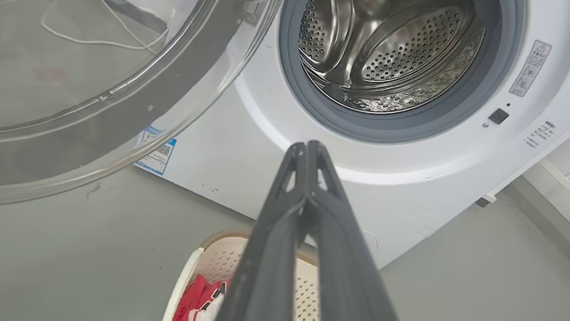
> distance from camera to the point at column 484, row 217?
126.0 centimeters.
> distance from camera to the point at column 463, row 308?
84.9 centimeters.
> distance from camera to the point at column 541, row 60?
39.5 centimeters.
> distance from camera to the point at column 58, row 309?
47.5 centimeters.
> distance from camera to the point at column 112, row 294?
51.7 centimeters.
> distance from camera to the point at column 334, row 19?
76.0 centimeters.
